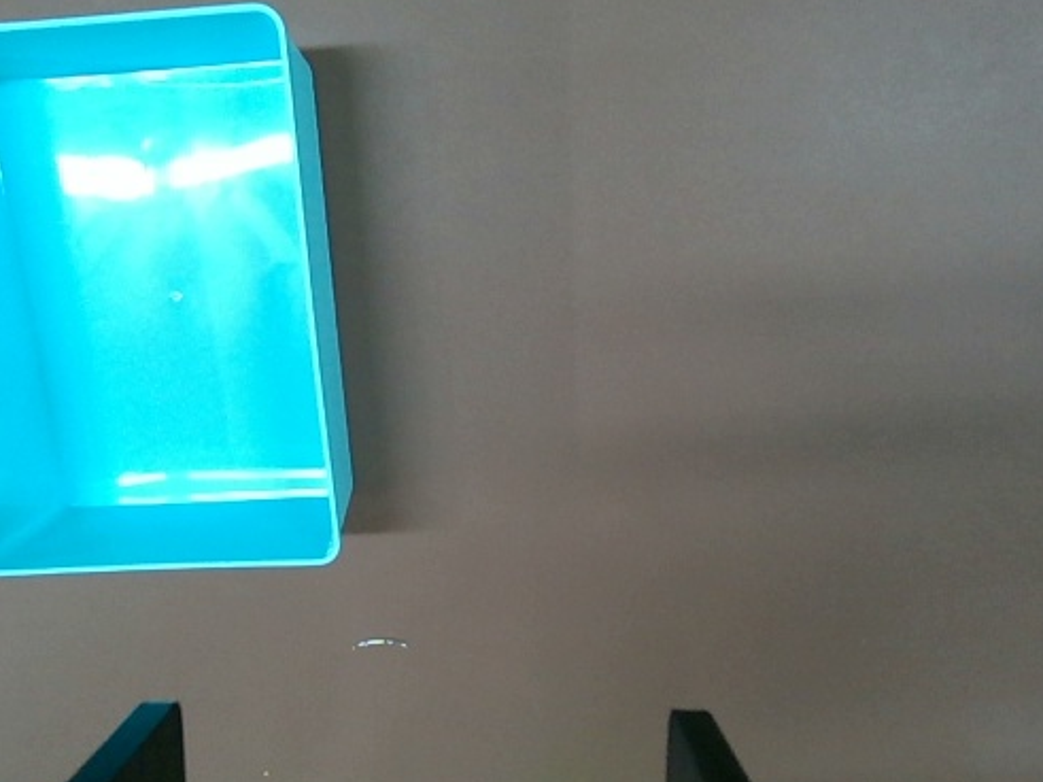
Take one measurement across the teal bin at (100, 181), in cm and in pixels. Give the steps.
Actual size ≈ 32.2 cm
Edges: (77, 21), (131, 568)
Size in the image = sqrt((131 - 77)^2 + (568 - 21)^2) = 550 px
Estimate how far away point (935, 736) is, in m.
0.653
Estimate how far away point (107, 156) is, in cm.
55.0
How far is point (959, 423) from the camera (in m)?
0.583
